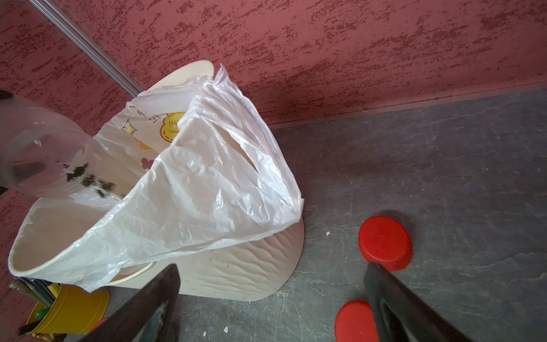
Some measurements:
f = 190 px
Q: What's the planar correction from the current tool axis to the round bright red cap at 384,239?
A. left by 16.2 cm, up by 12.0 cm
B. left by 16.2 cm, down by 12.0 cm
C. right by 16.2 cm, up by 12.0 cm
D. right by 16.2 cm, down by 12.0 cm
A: D
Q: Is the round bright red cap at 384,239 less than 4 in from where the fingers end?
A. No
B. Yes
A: A
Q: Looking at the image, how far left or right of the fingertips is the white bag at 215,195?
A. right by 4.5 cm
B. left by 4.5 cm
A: B
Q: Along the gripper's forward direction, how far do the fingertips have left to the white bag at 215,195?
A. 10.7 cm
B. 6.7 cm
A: B
